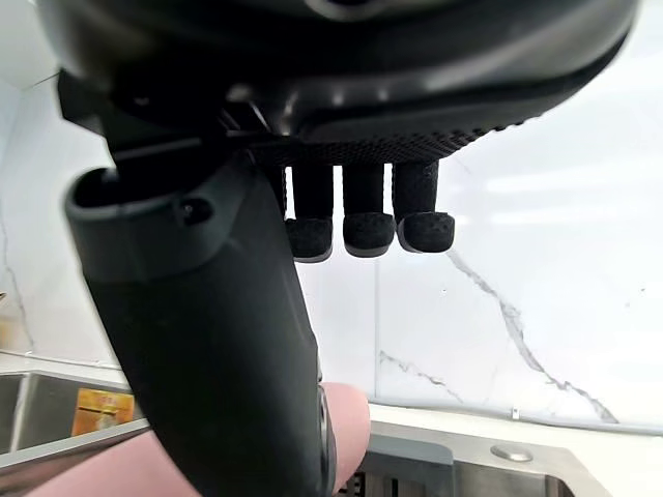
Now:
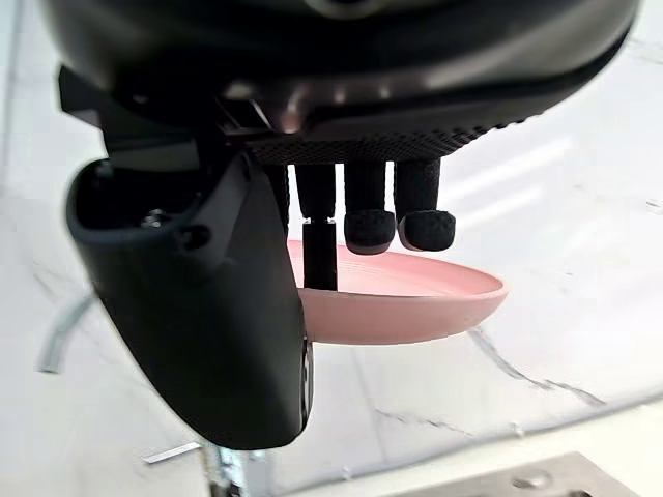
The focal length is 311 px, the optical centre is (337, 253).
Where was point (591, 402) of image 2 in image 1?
[603, 415]
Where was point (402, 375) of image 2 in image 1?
[416, 328]
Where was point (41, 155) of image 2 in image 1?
hidden
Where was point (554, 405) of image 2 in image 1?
[563, 405]
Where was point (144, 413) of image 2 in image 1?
hidden
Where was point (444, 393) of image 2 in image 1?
[452, 357]
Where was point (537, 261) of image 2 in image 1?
[605, 260]
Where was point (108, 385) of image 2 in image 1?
hidden
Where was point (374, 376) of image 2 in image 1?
[389, 320]
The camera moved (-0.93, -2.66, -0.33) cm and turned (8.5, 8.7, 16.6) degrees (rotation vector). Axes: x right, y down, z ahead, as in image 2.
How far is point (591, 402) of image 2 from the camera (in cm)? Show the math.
Same point in image 1: (603, 415)
Lens distortion: small
Corrected for the turn = (603, 415) rotated by (-8.5, -8.7, -16.6) degrees = (583, 379)
Parallax in y = 379 − 402 = -23 px
Pixels from centre = 379 − 253 = 126 px
Depth = (focal length × move down − pixels from centre × move ahead) / parallax = (311 × (-2.66) − 126 × (-0.33)) / (-23) = (-827.26 − (-41.58)) / (-23) = -785.68 / (-23) = 34.2 cm
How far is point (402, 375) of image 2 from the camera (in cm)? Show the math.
Same point in image 1: (416, 328)
Lens distortion: small
Corrected for the turn = (416, 328) rotated by (-8.5, -8.7, -16.6) degrees = (395, 355)
Parallax in y = 355 − 375 = -20 px
Pixels from centre = 355 − 253 = 102 px
Depth = (focal length × move down − pixels from centre × move ahead) / parallax = (311 × (-2.66) − 102 × (-0.33)) / (-20) = (-827.26 − (-33.66)) / (-20) = -793.6 / (-20) = 39.7 cm
